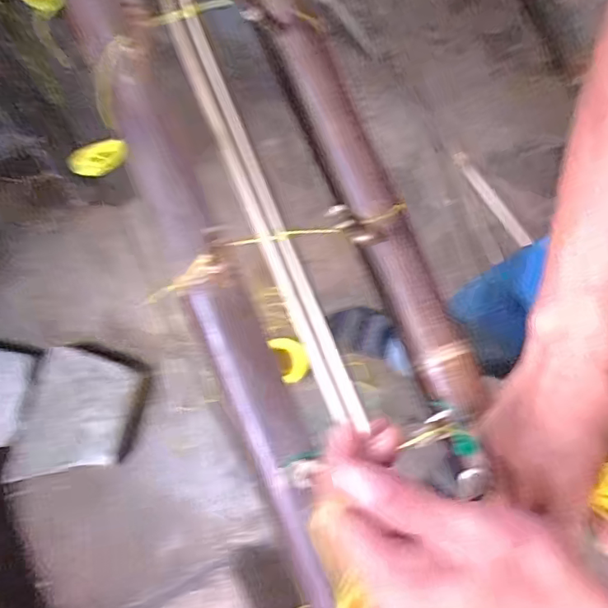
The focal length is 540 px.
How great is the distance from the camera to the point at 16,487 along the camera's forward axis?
1.126 meters

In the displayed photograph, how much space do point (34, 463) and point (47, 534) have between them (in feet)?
0.513

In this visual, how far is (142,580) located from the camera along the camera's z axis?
112.1 centimetres

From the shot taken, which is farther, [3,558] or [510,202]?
[510,202]

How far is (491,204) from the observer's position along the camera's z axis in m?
1.281

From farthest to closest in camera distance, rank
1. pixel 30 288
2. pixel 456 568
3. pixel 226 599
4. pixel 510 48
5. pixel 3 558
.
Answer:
pixel 510 48, pixel 30 288, pixel 3 558, pixel 226 599, pixel 456 568

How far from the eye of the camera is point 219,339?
0.403 m

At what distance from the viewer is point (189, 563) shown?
114.3cm

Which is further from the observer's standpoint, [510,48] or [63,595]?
[510,48]

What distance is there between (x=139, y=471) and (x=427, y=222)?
34.25 inches

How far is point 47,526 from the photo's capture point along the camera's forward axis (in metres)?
1.133

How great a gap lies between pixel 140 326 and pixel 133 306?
0.052m

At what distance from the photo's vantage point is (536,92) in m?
1.430

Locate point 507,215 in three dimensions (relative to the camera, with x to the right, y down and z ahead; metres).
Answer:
(0.488, -0.212, 1.281)

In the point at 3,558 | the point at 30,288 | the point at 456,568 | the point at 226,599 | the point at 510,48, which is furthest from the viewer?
the point at 510,48

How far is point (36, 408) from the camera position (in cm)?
113.0

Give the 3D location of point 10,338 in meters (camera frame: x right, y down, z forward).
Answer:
(-0.661, 0.077, 1.204)

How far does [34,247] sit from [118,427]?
0.465 meters

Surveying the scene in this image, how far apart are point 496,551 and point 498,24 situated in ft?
5.011

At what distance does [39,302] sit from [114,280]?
172 millimetres

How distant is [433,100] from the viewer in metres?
1.420

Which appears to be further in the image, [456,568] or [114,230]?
[114,230]

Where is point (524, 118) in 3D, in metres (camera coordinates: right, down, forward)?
(0.602, -0.507, 1.461)
